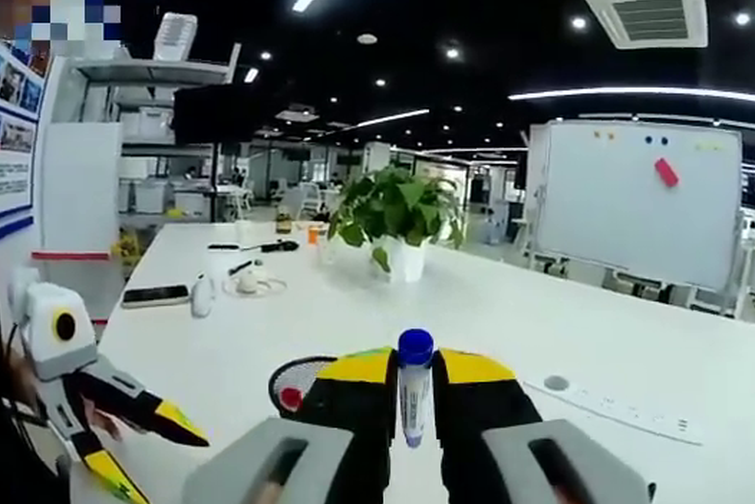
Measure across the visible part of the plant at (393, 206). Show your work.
Real size ≈ 31.5 cm
Endpoints: (340, 206), (458, 206)
Apparent size = 458 − 340 = 118 px
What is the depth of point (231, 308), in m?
0.519
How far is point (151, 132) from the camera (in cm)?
166.6
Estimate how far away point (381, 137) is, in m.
4.975
